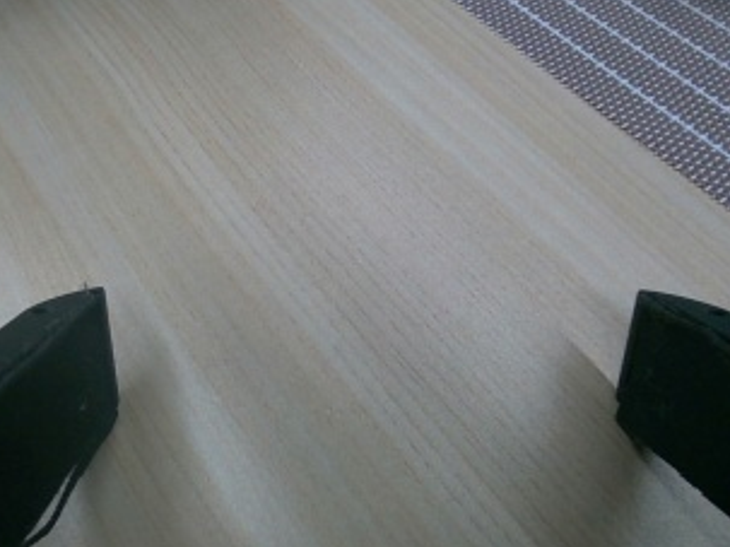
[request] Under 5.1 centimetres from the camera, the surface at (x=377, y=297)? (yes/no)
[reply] No.
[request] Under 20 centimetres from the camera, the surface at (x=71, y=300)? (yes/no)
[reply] Yes.
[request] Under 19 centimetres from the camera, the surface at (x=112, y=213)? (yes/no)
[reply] Yes.
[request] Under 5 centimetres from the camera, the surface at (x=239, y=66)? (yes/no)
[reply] No.
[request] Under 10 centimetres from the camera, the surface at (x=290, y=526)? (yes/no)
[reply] Yes.
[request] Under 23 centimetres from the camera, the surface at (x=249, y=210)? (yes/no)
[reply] Yes.
